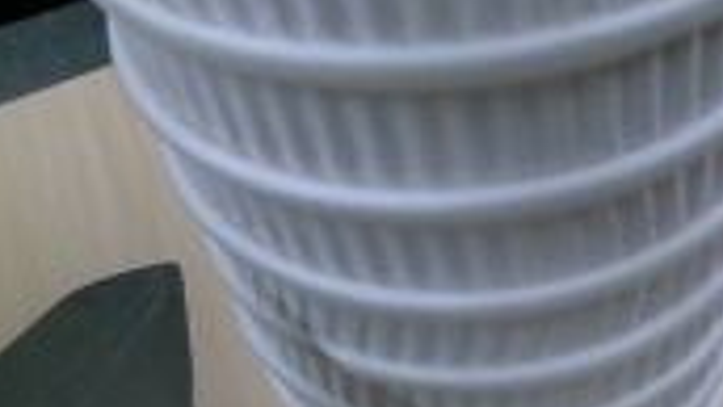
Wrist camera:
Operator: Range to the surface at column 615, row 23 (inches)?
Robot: Around 2.8in.
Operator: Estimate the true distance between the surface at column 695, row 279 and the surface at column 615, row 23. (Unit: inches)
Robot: Around 1.6in.
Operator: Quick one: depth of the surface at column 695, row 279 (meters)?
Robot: Around 0.100m.
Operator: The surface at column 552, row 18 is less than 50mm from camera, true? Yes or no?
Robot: No.
